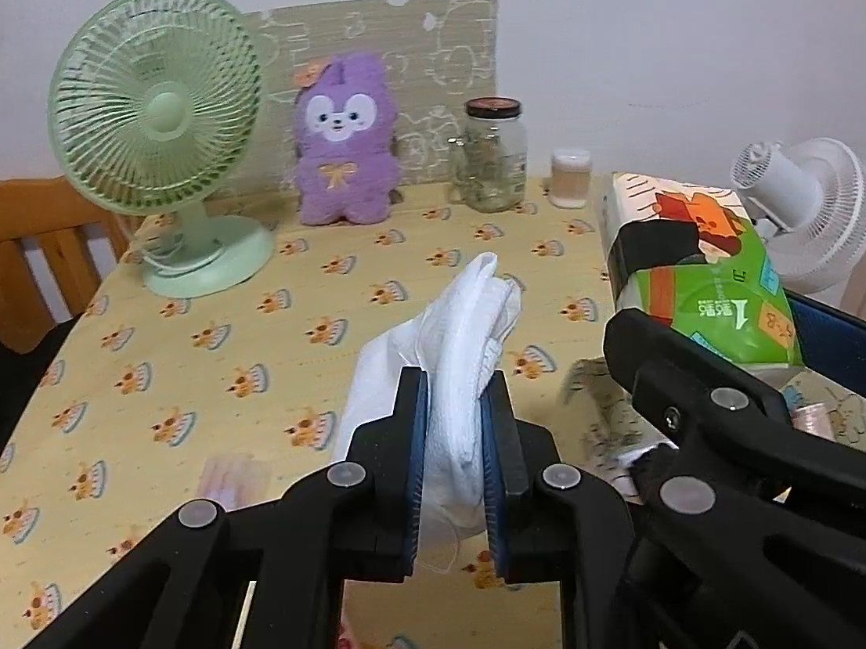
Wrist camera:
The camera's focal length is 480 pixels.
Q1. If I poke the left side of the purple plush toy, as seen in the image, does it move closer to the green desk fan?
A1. no

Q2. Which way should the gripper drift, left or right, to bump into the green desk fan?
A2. left

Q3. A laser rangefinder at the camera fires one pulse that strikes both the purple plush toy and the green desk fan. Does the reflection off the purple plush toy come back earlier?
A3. no

